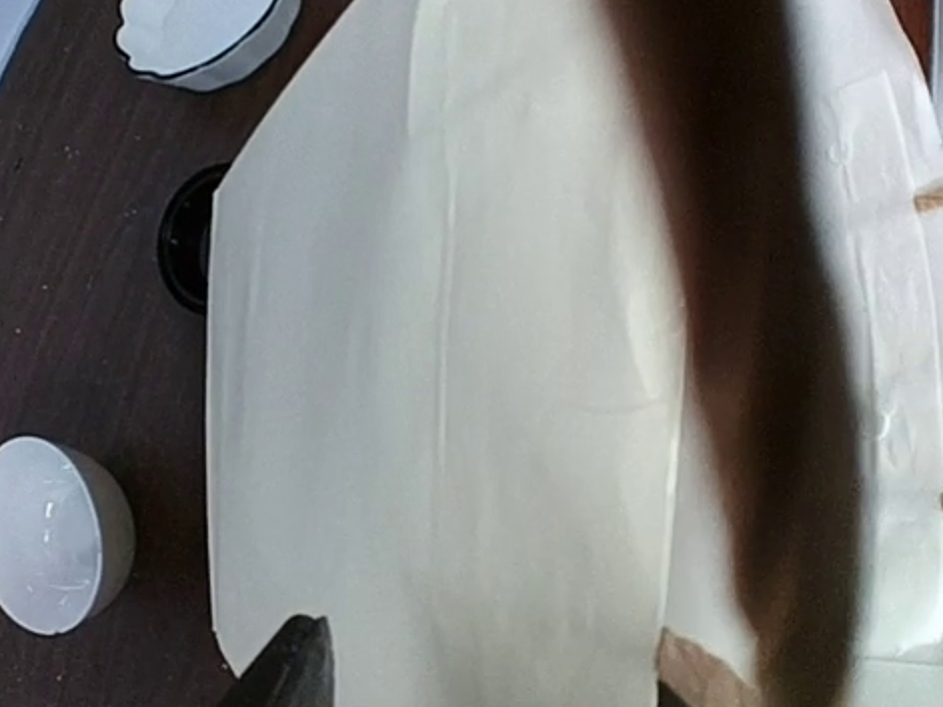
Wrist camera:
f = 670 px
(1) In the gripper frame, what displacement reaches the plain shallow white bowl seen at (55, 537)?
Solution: 253 mm to the left, 199 mm down, 203 mm forward.
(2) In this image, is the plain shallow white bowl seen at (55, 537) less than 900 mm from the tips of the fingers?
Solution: Yes.
